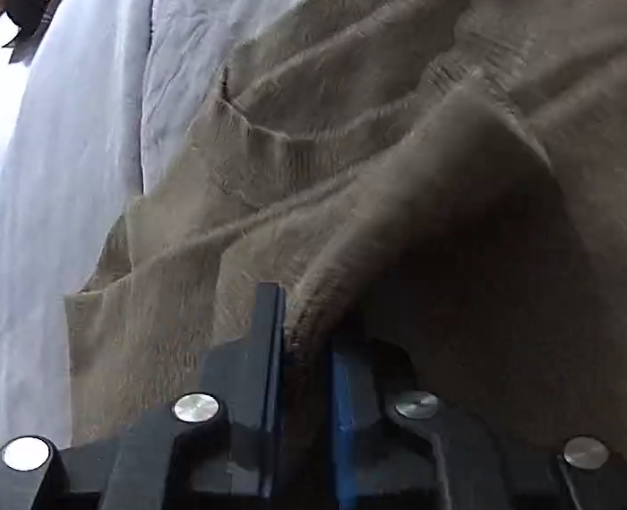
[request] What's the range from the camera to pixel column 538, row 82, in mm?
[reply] 125 mm or so.
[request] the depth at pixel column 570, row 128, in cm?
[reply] Maybe 11.7 cm.
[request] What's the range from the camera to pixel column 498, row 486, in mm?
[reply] The depth is 65 mm.
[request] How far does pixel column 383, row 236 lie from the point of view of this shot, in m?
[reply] Approximately 0.112 m.
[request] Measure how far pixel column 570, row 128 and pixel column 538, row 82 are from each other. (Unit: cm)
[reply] Around 1.6 cm, point to point.
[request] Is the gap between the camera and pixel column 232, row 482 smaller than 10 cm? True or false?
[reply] true
